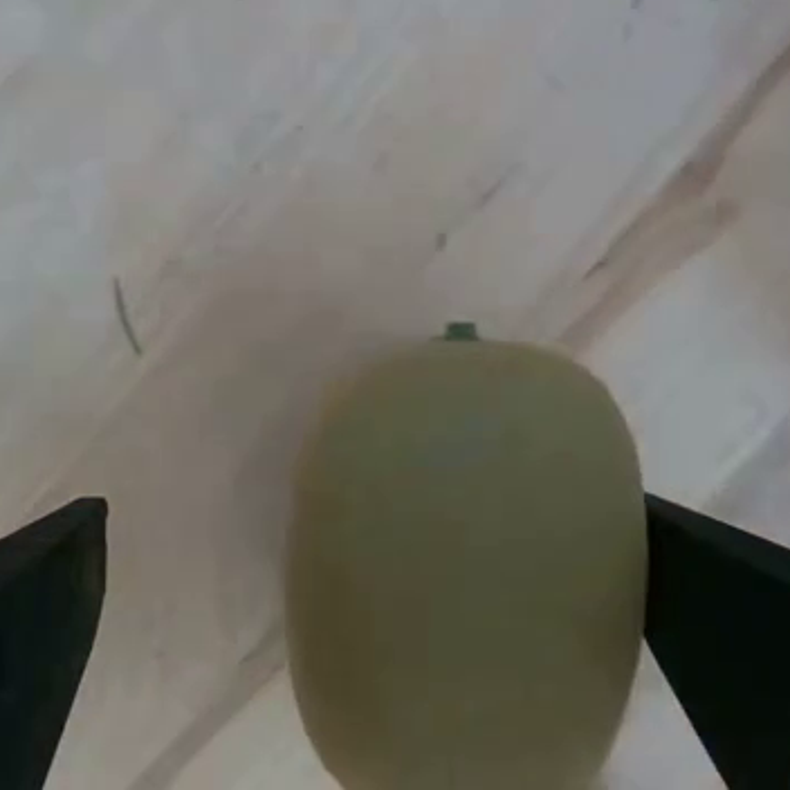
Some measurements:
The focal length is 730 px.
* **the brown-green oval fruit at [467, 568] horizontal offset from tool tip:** Right by 12 mm
